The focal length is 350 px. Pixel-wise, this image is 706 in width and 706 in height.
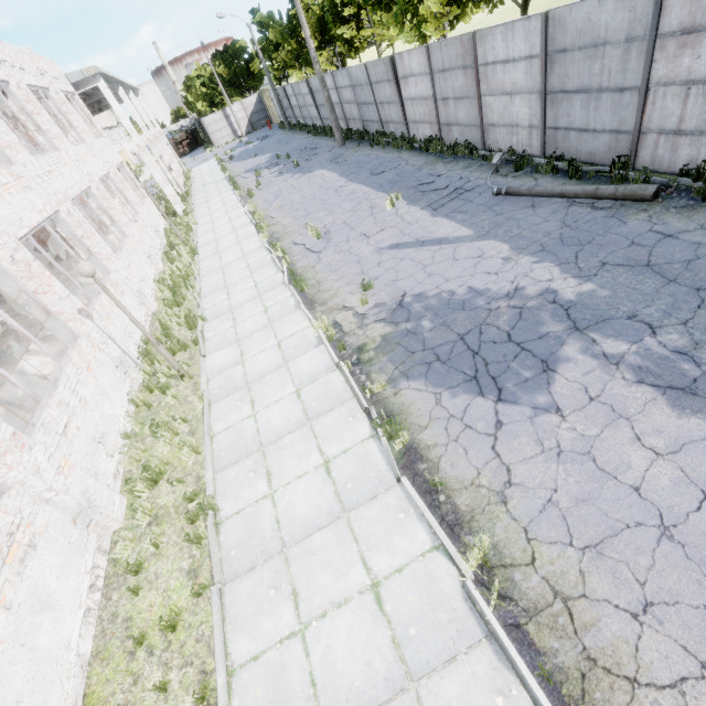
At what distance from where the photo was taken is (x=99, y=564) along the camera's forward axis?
5789 millimetres

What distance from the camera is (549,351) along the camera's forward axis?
239 inches

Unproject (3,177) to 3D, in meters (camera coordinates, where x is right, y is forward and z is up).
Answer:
(-8.71, 8.80, 4.39)

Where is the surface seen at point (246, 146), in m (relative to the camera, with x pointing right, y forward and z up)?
(-12.21, 40.50, 23.73)

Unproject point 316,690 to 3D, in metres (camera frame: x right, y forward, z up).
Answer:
(-0.40, 3.86, -3.68)

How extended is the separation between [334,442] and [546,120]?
39.0 feet

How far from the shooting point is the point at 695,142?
7926mm

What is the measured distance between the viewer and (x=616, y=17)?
26.6ft

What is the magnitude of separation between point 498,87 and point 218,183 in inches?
924

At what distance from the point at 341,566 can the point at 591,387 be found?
14.6 ft

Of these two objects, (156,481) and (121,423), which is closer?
(156,481)

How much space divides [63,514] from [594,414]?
27.1 ft

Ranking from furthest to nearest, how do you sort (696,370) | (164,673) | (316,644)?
(696,370)
(164,673)
(316,644)

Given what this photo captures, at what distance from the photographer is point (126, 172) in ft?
70.4

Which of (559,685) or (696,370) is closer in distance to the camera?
(559,685)

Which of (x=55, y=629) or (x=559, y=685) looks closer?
(x=559, y=685)

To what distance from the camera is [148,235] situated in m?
18.1

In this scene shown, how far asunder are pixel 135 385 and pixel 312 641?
8.08 meters

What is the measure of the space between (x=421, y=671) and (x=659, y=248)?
827cm

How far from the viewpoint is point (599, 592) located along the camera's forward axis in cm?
367

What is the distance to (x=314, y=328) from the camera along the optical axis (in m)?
8.96

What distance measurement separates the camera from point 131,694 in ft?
14.5

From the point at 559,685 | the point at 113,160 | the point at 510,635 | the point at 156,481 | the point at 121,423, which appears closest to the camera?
the point at 559,685
